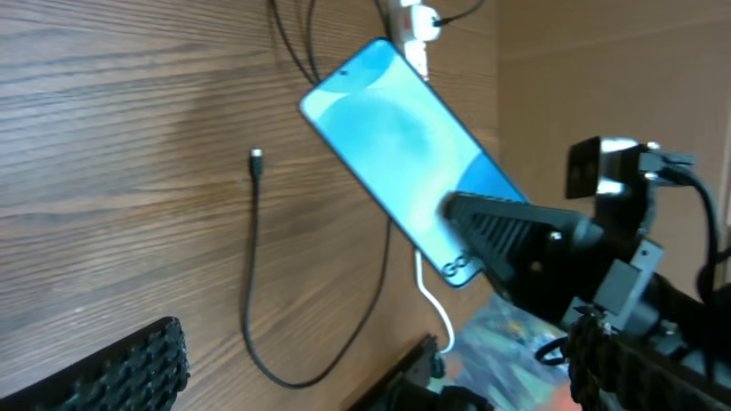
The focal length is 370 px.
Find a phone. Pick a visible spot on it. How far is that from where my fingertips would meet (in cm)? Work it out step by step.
Where the fingertips would meet: pixel (362, 337), depth ≈ 9.5 cm
Phone: pixel (386, 125), depth ≈ 24.3 cm
Ahead = object depth - fingertip depth = 24.3 - 9.5 = 14.8 cm
Right of the fingertips ≈ 1.4 cm
Down from the fingertips ≈ -8.7 cm
Distance = √(ahead² + right² + down²) = √(14.8² + 1.4² + (-8.7)²) = 17.2 cm
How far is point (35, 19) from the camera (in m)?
0.251
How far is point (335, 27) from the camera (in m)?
0.472
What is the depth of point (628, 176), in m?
0.236
